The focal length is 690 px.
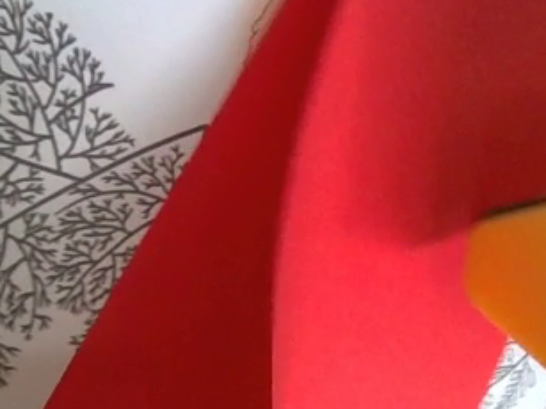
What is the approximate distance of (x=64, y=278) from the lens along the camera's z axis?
0.350 ft

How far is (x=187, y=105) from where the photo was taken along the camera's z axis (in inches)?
4.60

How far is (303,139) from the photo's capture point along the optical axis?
12.8cm

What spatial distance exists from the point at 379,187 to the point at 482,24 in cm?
4.5

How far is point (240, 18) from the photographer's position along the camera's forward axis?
122mm

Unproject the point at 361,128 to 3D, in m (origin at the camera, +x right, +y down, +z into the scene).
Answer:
(0.017, -0.014, 0.135)

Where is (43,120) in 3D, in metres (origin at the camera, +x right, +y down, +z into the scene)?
(-0.034, -0.013, 0.104)

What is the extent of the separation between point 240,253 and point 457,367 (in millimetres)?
64

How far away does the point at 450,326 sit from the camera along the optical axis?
0.152 meters

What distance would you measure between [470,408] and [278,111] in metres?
0.086

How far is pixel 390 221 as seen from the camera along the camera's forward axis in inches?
5.51

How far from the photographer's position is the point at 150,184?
114mm

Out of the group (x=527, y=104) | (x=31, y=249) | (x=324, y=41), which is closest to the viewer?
(x=31, y=249)

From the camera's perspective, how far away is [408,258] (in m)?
0.144

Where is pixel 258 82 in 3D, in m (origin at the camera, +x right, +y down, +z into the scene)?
(-0.003, -0.021, 0.123)

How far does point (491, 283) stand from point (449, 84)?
0.044m

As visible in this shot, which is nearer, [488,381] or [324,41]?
[324,41]

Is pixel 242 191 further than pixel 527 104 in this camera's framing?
No

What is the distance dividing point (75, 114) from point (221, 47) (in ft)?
0.093

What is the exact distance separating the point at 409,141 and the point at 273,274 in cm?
4.1

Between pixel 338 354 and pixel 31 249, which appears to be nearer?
pixel 31 249

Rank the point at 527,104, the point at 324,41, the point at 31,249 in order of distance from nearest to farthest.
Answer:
the point at 31,249
the point at 324,41
the point at 527,104

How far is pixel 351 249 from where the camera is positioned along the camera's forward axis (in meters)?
0.135
